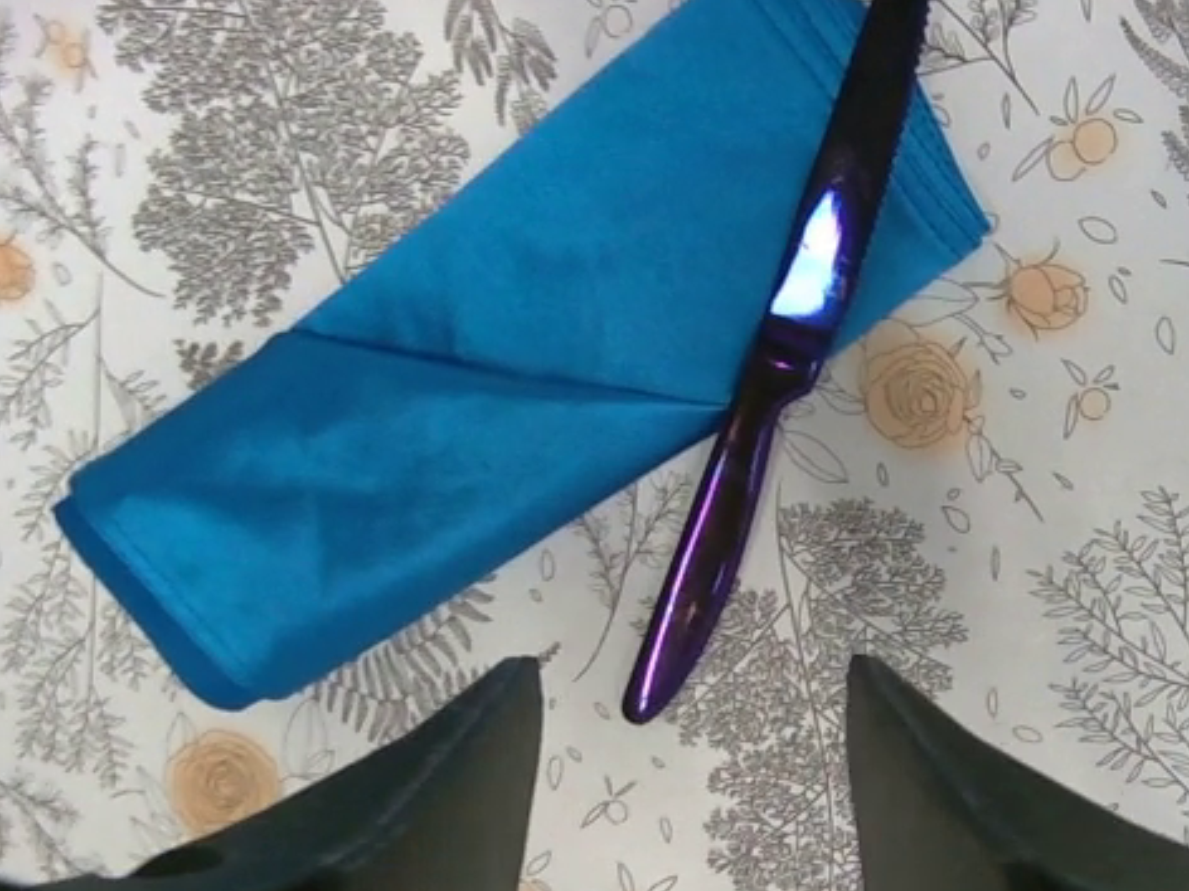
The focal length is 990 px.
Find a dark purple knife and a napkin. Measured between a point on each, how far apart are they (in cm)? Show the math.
Dark purple knife: at (842, 195), depth: about 23.7 cm
Napkin: at (545, 341), depth: about 25.8 cm
Difference across the image: about 8.1 cm
Depth difference = 25.8 - 23.7 = 2.1 cm
Straight-line distance = sqrt(difference across the image^2 + depth difference^2) = sqrt(8.1^2 + 2.1^2) = 8.4 cm
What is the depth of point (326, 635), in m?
0.271
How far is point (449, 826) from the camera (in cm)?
9.5
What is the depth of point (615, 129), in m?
0.247
